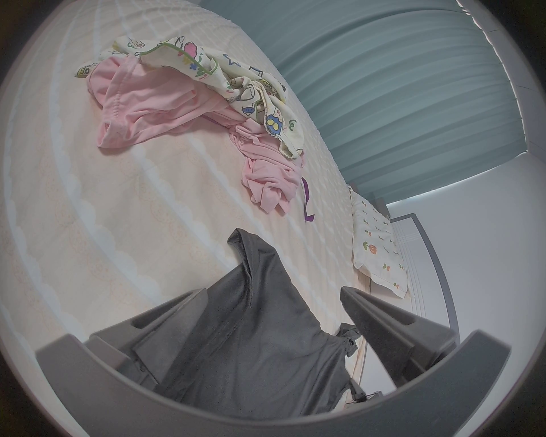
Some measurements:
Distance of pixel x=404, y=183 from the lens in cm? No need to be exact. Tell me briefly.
The distance between the lens and pixel x=404, y=183 is 110 centimetres.
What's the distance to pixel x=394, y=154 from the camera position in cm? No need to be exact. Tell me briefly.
Pixel x=394, y=154 has a depth from the camera of 101 centimetres.
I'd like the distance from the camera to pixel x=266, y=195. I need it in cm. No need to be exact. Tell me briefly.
Judging by eye, pixel x=266, y=195 is 22 centimetres from the camera.
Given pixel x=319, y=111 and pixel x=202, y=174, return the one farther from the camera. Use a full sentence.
Out of pixel x=319, y=111 and pixel x=202, y=174, the one further from the camera is pixel x=319, y=111.
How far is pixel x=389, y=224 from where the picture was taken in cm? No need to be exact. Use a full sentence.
Seen from the camera, pixel x=389, y=224 lies at a depth of 92 centimetres.
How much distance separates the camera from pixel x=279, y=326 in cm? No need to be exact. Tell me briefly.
The distance between the lens and pixel x=279, y=326 is 19 centimetres.
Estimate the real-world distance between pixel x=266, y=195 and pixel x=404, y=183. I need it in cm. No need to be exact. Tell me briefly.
Straight-line distance, pixel x=266, y=195 to pixel x=404, y=183: 159 centimetres.
